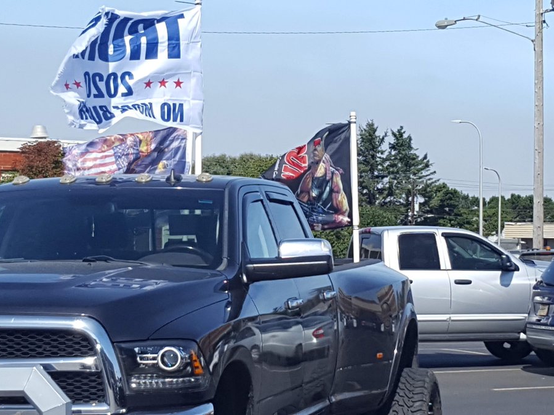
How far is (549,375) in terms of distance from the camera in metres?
13.9

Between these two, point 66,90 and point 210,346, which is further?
point 66,90

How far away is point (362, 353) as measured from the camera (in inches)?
246

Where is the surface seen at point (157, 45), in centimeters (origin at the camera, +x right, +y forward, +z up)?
(-158, 1291, 213)

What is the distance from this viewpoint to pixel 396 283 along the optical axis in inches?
284

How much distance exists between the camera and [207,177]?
5.48 meters

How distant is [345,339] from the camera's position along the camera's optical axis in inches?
234

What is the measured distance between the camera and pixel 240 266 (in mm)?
4701

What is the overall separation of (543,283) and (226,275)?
10422 mm

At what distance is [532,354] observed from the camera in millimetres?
17268

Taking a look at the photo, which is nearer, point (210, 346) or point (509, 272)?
point (210, 346)

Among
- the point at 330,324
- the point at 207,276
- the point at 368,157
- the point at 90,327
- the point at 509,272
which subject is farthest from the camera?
the point at 368,157

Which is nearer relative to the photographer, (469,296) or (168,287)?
(168,287)

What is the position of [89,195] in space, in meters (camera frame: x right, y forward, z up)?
(-1.01, 5.30, 0.06)

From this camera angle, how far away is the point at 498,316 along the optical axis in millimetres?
14585

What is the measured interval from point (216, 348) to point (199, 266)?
0.80 m

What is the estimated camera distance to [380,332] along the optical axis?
657 cm

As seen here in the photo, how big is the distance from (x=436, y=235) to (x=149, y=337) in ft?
36.7

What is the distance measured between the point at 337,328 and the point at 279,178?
26.9ft

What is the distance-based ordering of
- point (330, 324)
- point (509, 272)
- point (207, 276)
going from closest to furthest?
point (207, 276), point (330, 324), point (509, 272)

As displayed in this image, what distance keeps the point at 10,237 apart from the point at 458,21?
2127 cm

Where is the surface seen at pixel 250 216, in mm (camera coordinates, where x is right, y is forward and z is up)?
(-147, 5377, -47)

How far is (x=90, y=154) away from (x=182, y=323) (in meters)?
9.29
